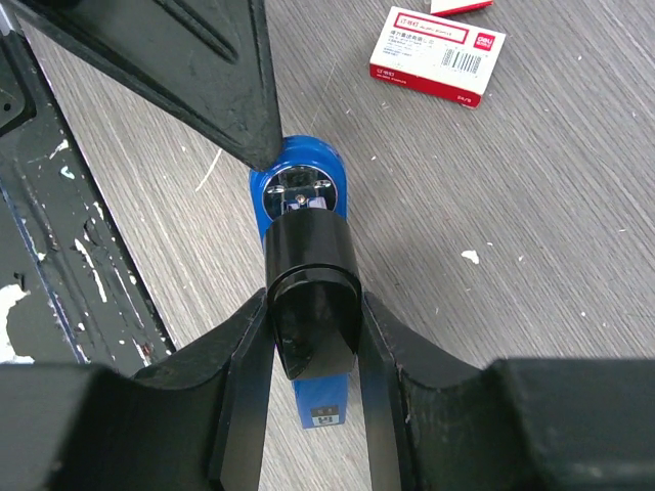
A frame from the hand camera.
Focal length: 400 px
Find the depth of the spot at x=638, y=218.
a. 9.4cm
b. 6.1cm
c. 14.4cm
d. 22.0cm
d
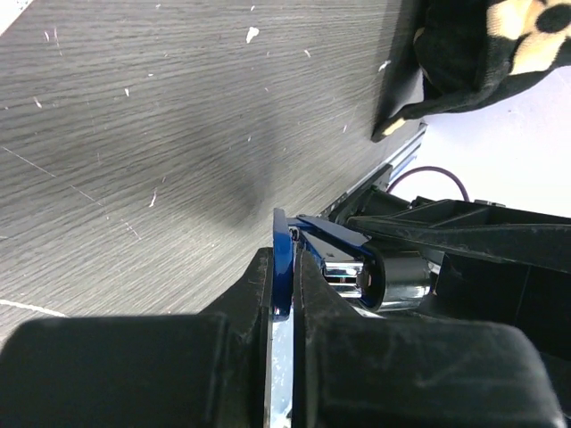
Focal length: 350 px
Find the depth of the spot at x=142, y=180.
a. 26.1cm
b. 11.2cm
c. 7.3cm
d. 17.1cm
d
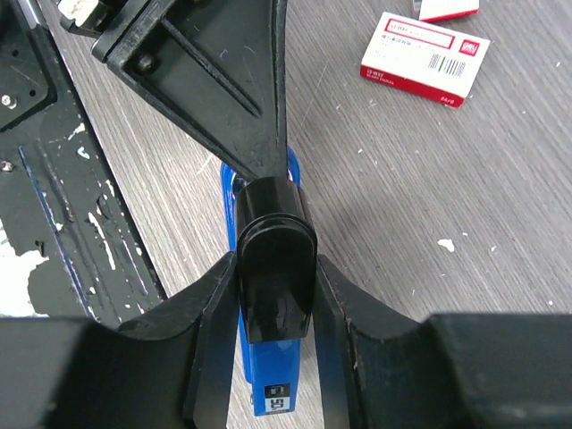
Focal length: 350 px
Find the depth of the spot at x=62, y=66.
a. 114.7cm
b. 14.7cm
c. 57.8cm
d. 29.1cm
d
